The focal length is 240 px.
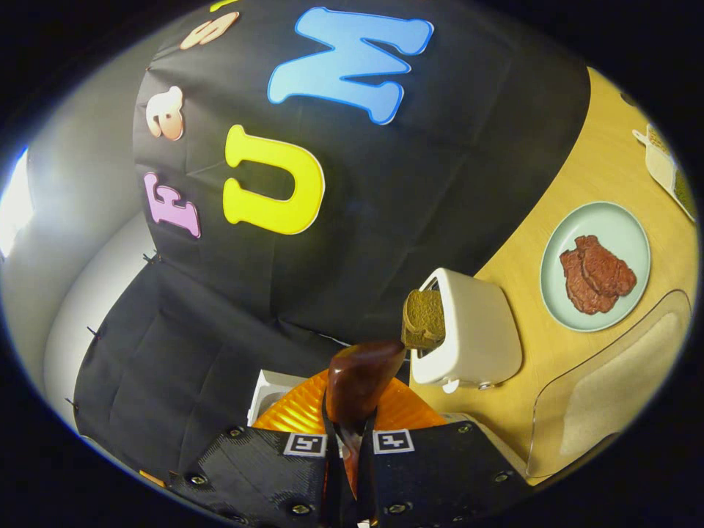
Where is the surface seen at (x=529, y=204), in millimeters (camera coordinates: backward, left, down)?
(-397, -392, -150)

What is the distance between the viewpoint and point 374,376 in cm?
7.7

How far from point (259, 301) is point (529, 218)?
0.895 metres

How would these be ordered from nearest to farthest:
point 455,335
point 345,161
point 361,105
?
point 455,335 → point 361,105 → point 345,161

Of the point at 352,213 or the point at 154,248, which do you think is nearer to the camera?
the point at 352,213

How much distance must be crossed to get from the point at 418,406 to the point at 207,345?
1.198 m

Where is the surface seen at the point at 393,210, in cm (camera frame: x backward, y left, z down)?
(-51.4, -9.4, -13.8)

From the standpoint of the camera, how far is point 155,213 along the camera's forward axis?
72.8cm

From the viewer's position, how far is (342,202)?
53.3 centimetres

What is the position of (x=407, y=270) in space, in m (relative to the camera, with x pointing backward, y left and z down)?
(-0.613, -0.147, 0.021)

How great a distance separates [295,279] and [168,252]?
2.200ft

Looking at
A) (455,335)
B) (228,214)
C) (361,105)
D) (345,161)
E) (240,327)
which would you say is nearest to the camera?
(455,335)

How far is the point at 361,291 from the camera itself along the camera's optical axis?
0.692 m

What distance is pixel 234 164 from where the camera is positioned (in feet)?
1.718

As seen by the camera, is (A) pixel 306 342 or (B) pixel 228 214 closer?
(B) pixel 228 214

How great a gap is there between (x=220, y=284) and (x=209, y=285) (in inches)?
3.00

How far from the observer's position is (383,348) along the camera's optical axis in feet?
0.263

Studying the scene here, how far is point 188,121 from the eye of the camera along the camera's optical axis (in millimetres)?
440

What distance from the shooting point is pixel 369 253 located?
1.997 feet

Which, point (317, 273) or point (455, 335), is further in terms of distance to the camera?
point (317, 273)

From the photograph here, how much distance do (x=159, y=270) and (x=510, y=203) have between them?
1.402 m

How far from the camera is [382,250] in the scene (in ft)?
1.942

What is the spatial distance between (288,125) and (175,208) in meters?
0.591
